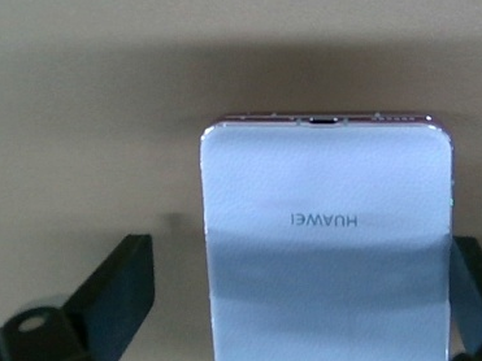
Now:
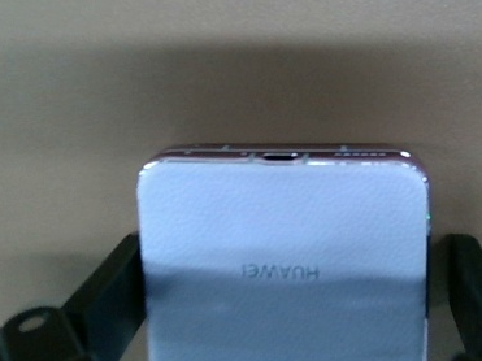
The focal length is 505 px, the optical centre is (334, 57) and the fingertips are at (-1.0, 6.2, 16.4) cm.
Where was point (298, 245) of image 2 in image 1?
[339, 197]
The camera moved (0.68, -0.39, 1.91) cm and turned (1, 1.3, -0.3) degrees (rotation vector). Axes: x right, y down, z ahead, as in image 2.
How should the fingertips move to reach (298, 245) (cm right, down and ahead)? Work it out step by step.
In image 1: (339, 197)
Lens distortion: small
With the camera's turn undone = (339, 197) rotated by (-1, -1.3, 0.3) degrees = (327, 207)
Disparity in y = 207 - 245 = -38 px
Pixels from centre = 207 - 57 = 150 px
Depth = (focal length · move down - pixels from centre · move ahead) / disparity = (505 · (-0.39) - 150 · 1.91) / (-38) = (-196.95 - 286.5) / (-38) = -483.45 / (-38) = 12.7 cm
Right of the camera = (x - centre x) · depth / focal length = (298 - 334) · 12.7 / 505 = -0.9 cm
Down from the camera = (y - centre y) · depth / focal length = (245 - 57) · 12.7 / 505 = 4.7 cm
From the fingertips = (right, down, depth) - fingertips = (-0.9, 4.7, 12.7) - (-1.0, 6.2, 16.4) = (0.1, -1.5, -3.7) cm
Between the fingers? maybe
